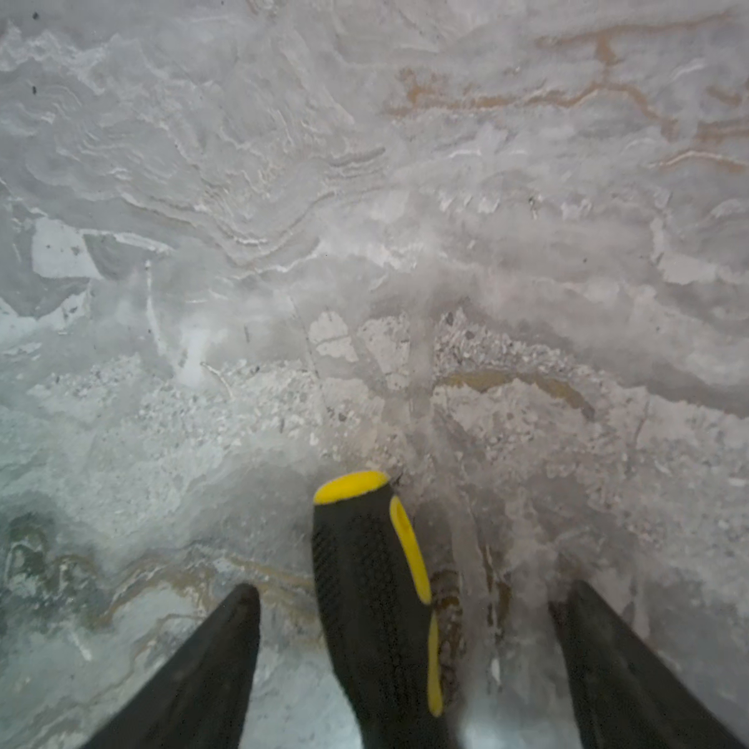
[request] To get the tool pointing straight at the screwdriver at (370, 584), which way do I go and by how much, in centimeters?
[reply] left 0.8 cm / up 1.0 cm
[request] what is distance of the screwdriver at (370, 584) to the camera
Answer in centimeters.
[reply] 8.8 cm
